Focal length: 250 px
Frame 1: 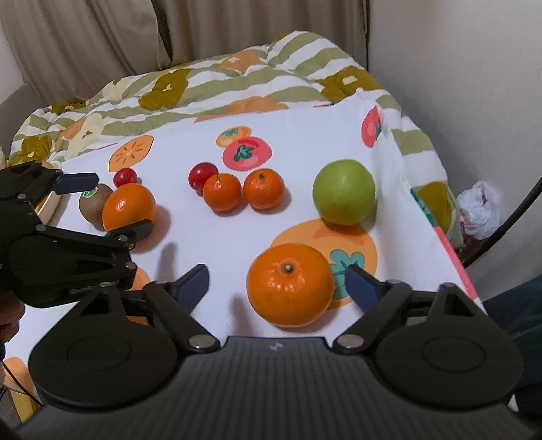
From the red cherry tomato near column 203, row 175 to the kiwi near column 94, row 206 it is 13.3 centimetres.
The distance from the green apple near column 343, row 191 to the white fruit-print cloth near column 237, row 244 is 9.9 centimetres.
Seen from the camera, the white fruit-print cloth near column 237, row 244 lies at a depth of 21.6 centimetres.
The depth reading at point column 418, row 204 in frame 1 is 14.6 centimetres.
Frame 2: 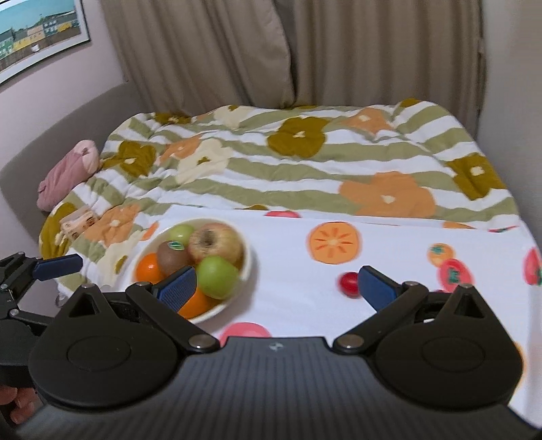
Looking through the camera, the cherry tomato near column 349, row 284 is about 29.5 centimetres away.
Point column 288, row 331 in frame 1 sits 16.4 centimetres from the camera.
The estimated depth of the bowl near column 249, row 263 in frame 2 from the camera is 33.0 centimetres.
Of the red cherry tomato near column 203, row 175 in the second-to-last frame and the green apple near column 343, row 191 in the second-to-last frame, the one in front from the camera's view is the green apple.
